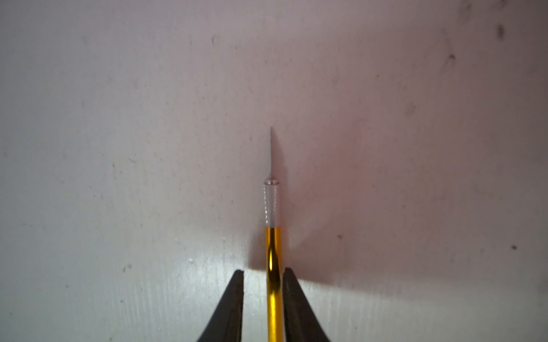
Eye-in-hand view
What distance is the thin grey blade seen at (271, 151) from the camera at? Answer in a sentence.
Along the camera's viewing axis, the thin grey blade seen at (271, 151) is 95 millimetres out.

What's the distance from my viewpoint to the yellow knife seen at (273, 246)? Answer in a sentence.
The yellow knife seen at (273, 246) sits 99 millimetres from the camera.

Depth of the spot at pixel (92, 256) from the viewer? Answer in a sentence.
In this image, the depth of the spot at pixel (92, 256) is roughly 126 millimetres.

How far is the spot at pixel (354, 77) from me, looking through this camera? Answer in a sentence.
From the lens, the spot at pixel (354, 77) is about 84 millimetres away.

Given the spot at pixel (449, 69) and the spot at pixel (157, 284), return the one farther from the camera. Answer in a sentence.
Of the two, the spot at pixel (449, 69) and the spot at pixel (157, 284), the farther is the spot at pixel (157, 284).

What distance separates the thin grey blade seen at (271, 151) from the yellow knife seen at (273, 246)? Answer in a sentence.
From the thin grey blade seen at (271, 151) to the yellow knife seen at (273, 246) it is 45 millimetres.

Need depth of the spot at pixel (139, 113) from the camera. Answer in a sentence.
The z-distance from the camera to the spot at pixel (139, 113) is 105 millimetres.

